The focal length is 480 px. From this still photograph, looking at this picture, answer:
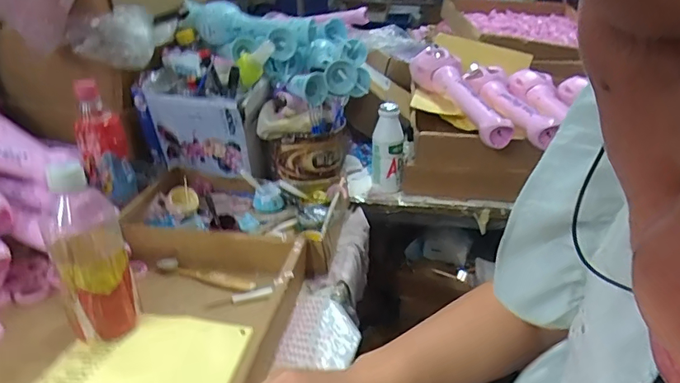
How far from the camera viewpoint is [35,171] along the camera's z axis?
0.577m

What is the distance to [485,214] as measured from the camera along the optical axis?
0.760 m

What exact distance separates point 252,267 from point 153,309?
0.407 ft

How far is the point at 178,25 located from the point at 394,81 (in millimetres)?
463

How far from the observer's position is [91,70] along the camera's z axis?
68.4 centimetres

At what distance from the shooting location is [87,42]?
66.6cm

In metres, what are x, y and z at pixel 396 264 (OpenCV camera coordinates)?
(0.124, 0.160, 1.045)

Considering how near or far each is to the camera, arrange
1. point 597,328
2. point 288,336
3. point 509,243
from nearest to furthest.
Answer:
point 597,328
point 509,243
point 288,336

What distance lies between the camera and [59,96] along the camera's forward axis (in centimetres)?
73.5

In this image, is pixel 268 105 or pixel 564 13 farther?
pixel 564 13

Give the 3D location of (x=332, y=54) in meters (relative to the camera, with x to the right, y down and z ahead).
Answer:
(-0.014, -0.236, 0.823)

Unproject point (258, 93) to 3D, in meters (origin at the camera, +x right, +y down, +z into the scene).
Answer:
(-0.128, -0.154, 0.750)

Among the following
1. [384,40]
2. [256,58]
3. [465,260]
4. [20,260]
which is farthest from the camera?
[384,40]

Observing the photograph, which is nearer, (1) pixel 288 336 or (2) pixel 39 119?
(1) pixel 288 336

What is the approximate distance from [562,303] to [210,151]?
0.584 metres

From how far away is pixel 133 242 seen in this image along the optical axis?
591 mm

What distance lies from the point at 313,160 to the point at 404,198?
0.170 meters

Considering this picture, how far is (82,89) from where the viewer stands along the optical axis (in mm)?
615

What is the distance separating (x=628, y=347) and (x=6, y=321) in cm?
58.8

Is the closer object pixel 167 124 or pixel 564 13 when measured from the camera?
pixel 167 124

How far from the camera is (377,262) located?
1.042 m

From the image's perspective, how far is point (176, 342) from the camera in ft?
1.603

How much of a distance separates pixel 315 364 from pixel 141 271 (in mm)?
271
